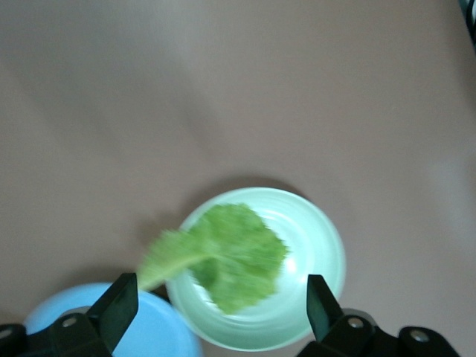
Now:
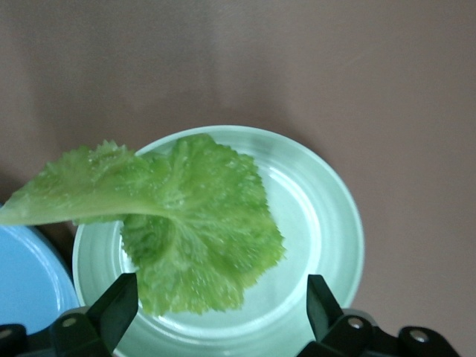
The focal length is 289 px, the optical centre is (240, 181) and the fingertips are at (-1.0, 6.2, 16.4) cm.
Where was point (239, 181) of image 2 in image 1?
[242, 219]
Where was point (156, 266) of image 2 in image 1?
[218, 286]
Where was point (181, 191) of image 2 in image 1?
[213, 239]
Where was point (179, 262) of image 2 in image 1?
[229, 278]
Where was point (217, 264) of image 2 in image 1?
[251, 271]
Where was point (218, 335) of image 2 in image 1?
[272, 314]
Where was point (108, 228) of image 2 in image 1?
[185, 276]
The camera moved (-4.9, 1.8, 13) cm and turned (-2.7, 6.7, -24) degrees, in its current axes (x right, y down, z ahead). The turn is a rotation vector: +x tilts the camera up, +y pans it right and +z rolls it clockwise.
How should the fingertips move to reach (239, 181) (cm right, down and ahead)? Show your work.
Same point in image 1: (242, 219)
Lens distortion: small
Without the rotation = (242, 219) rotated by (2.7, -6.7, 24) degrees = (196, 196)
Parallax in x = 196 - 239 = -43 px
Pixels from centre = 196 - 240 = -44 px
Depth = (focal length * move right - pixels from centre * move ahead) / parallax = (289 * (-4.9) - (-44) * 13) / (-43) = (-1416.1 - (-572)) / (-43) = -844.1 / (-43) = 19.6 cm
Right of the camera = (x - centre x) * depth / focal length = (239 - 240) * 19.6 / 289 = -0.1 cm
Down from the camera = (y - centre y) * depth / focal length = (181 - 181) * 19.6 / 289 = 0.0 cm
From the fingertips = (right, down, depth) - fingertips = (-0.1, 0.0, 19.6) - (-1.0, 6.2, 16.4) = (0.9, -6.2, 3.2) cm
If I closed now, would that point be between the fingertips? no
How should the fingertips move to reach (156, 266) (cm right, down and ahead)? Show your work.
Same point in image 1: (218, 286)
Lens distortion: small
Without the rotation = (218, 286) rotated by (2.7, -6.7, 24) degrees = (146, 248)
Parallax in y = 248 - 266 = -18 px
Pixels from centre = 248 - 181 = 67 px
Depth = (focal length * move down - pixels from centre * move ahead) / parallax = (289 * 1.8 - 67 * 13) / (-18) = (520.2 - 871) / (-18) = -350.8 / (-18) = 19.5 cm
Right of the camera = (x - centre x) * depth / focal length = (156 - 240) * 19.5 / 289 = -5.7 cm
Down from the camera = (y - centre y) * depth / focal length = (266 - 181) * 19.5 / 289 = 5.7 cm
From the fingertips = (right, down, depth) - fingertips = (-5.7, 5.7, 19.5) - (-1.0, 6.2, 16.4) = (-4.7, -0.5, 3.1) cm
If I closed now, would that point be between the fingertips? no
